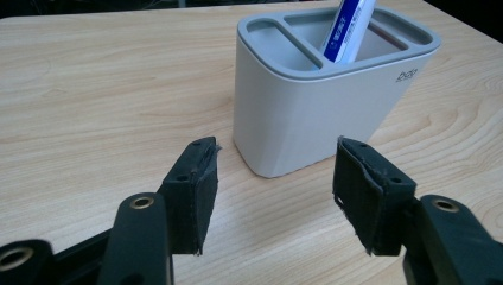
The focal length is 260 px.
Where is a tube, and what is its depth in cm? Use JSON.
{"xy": [346, 27], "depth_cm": 17.7}
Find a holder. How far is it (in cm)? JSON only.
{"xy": [320, 101], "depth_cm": 16.5}
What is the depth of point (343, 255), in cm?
19.4
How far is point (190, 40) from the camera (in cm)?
36.0
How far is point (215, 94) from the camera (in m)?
0.294
